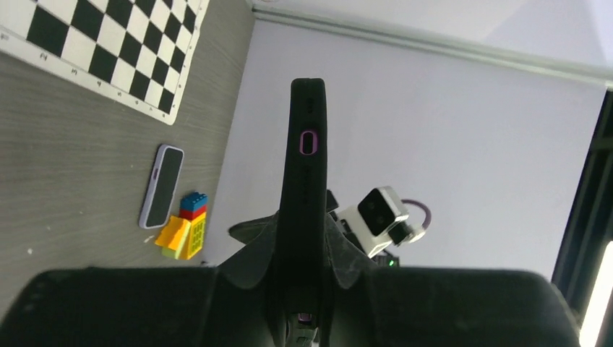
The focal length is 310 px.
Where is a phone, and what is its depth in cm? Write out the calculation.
Pixel: (169, 158)
Opposite edges: (151, 227), (172, 146)
Size in the image = √((172 − 151)² + (227 − 146)²) = 84 px
Actual size ≈ 15.1 cm
Distance from the camera = focal length × actual size / size in the image = 310 × 15.1 / 84 = 55.7 cm
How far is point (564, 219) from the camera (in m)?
0.808
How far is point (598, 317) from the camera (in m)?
1.890
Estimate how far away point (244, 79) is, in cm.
86.7
